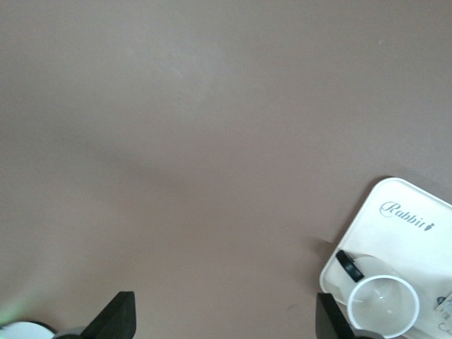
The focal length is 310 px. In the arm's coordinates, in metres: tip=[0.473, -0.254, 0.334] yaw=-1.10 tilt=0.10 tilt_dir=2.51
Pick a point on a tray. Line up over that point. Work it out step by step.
Tray: pixel (436, 245)
Spot straight below the gripper: (256, 203)
Offset right in the picture ≈ 0.285 m
Offset up in the picture ≈ -0.066 m
Picture right, in the arm's axes = (cos(yaw), sin(yaw)) = (cos(-1.10), sin(-1.10)) = (0.454, -0.891)
Picture up, in the arm's axes = (-sin(yaw), cos(yaw)) = (0.891, 0.454)
Move = offset right × picture right + offset up × picture up = 0.285 × (0.454, -0.891) + (-0.066) × (0.891, 0.454) = (0.071, -0.284) m
New position = tip + move = (0.473, -0.254) + (0.071, -0.284) = (0.544, -0.538) m
Distance to move = √(0.071² + (-0.284)²) = 0.293 m
Lined up to begin with (within 0.02 m)? 0.293 ≥ 0.02, so no
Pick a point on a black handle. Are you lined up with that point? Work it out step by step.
Black handle: pixel (347, 261)
Spot straight below the gripper: (256, 203)
Offset right in the picture ≈ 0.132 m
Offset up in the picture ≈ -0.074 m
Picture right, in the arm's axes = (cos(yaw), sin(yaw)) = (cos(-1.10), sin(-1.10)) = (0.454, -0.891)
Picture up, in the arm's axes = (-sin(yaw), cos(yaw)) = (0.891, 0.454)
Move = offset right × picture right + offset up × picture up = 0.132 × (0.454, -0.891) + (-0.074) × (0.891, 0.454) = (-0.006, -0.151) m
New position = tip + move = (0.473, -0.254) + (-0.006, -0.151) = (0.467, -0.405) m
Distance to move = √((-0.006)² + (-0.151)²) = 0.151 m
Lined up (within 0.02 m)? 0.151 ≥ 0.02, so no
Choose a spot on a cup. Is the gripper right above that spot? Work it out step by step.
Cup: pixel (381, 300)
Spot straight below the gripper: (256, 203)
Offset right in the picture ≈ 0.201 m
Offset up in the picture ≈ -0.156 m
Picture right, in the arm's axes = (cos(yaw), sin(yaw)) = (cos(-1.10), sin(-1.10)) = (0.454, -0.891)
Picture up, in the arm's axes = (-sin(yaw), cos(yaw)) = (0.891, 0.454)
Move = offset right × picture right + offset up × picture up = 0.201 × (0.454, -0.891) + (-0.156) × (0.891, 0.454) = (-0.048, -0.250) m
New position = tip + move = (0.473, -0.254) + (-0.048, -0.250) = (0.425, -0.504) m
Distance to move = √((-0.048)² + (-0.250)²) = 0.255 m
Lined up (within 0.02 m)? 0.255 ≥ 0.02, so no
